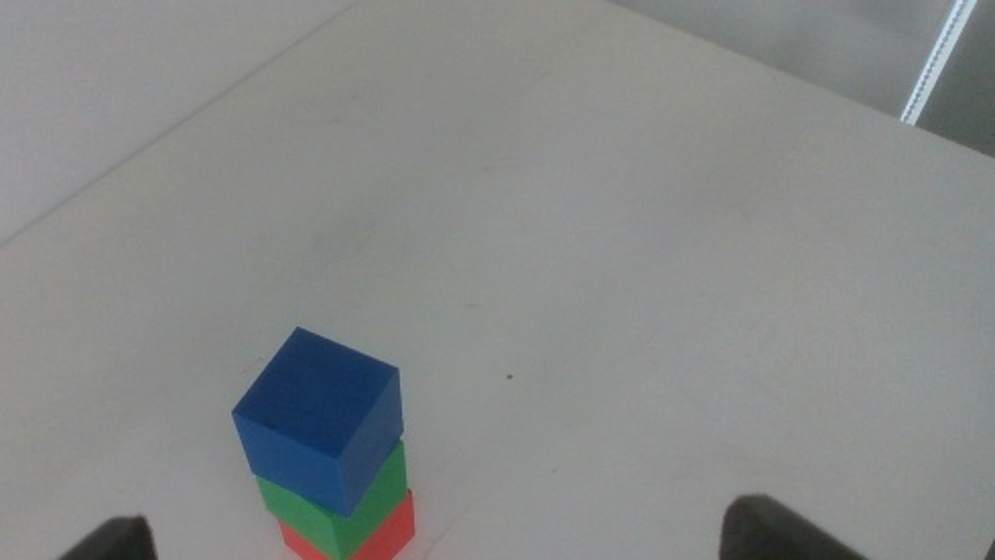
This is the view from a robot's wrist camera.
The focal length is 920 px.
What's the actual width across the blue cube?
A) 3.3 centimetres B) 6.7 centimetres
B)
